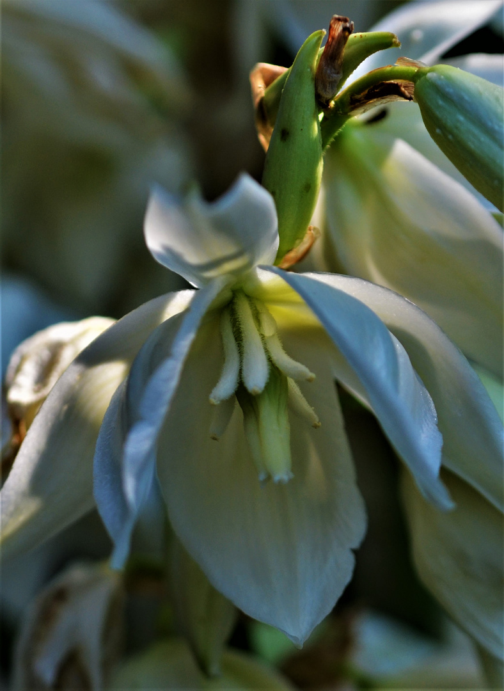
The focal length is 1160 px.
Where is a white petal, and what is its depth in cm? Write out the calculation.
Pixel: (254, 518)
Opposite edges: (193, 347), (318, 620)
Span in pixels = √((318 − 193)² + (620 − 347)²) = 300 px
True span ≈ 3.9 cm
Depth = focal length × true span / span in pixels = 1160 × 3.9 / 300 = 15.1 cm
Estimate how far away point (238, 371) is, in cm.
14.1
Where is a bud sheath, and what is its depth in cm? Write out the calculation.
Pixel: (295, 150)
Opposite edges: (279, 260), (312, 34)
Span in pixels = √((312 − 279)² + (260 − 34)²) = 228 px
True span ≈ 2.8 cm
Depth = focal length × true span / span in pixels = 1160 × 2.8 / 228 = 14.2 cm
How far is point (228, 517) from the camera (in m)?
0.15
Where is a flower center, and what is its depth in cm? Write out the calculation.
Pixel: (259, 386)
Opposite edges: (240, 290), (277, 481)
Span in pixels = √((277 − 240)² + (481 − 290)²) = 195 px
True span ≈ 2.4 cm
Depth = focal length × true span / span in pixels = 1160 × 2.4 / 195 = 14.3 cm
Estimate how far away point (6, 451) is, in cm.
17.2
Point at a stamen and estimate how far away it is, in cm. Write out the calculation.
Pixel: (251, 347)
Opposite edges: (240, 291), (258, 393)
Span in pixels = √((258 − 240)² + (393 − 291)²) = 104 px
True span ≈ 1.3 cm
Depth = focal length × true span / span in pixels = 1160 × 1.3 / 104 = 14.5 cm
